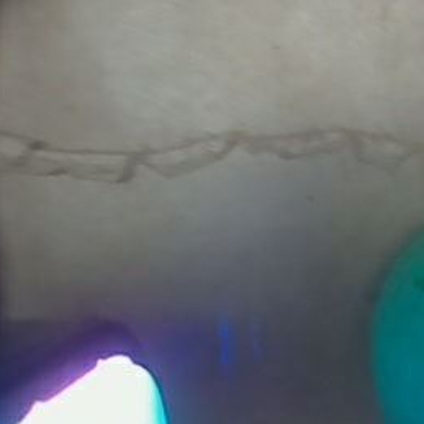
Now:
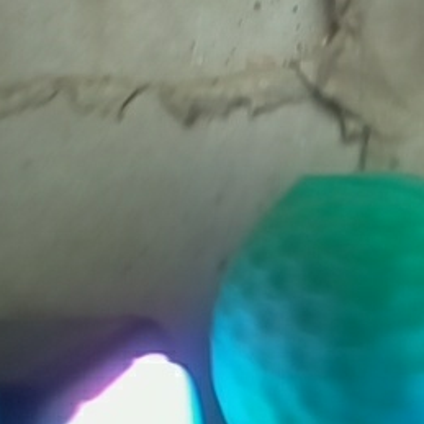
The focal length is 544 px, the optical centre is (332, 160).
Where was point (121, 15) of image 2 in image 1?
[409, 84]
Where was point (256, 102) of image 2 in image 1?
out of view
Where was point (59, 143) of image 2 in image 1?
[341, 186]
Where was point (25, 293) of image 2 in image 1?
[295, 302]
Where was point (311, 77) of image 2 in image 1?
out of view
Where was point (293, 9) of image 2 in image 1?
out of view
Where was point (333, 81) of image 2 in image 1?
out of view
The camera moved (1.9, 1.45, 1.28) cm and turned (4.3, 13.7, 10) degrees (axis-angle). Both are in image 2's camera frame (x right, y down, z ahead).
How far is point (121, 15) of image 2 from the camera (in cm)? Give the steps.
In image 1: (409, 84)
Lens distortion: small
With the camera's turn undone = (409, 84) rotated by (-4.3, -13.7, -10) degrees = (268, 125)
Disparity in x = 268 - 121 = 147 px
Pixels from centre = 268 - 332 = -64 px
Depth = (focal length · move right - pixels from centre · move ahead) / disparity = (544 · 1.9 - (-64) · 1.28) / 147 = (1033.6 - (-81.92)) / 147 = 1115.52 / 147 = 7.6 cm
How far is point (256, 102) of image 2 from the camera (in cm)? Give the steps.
In image 1: out of view, so can't triangulate
Depth ≈ 7.8 cm
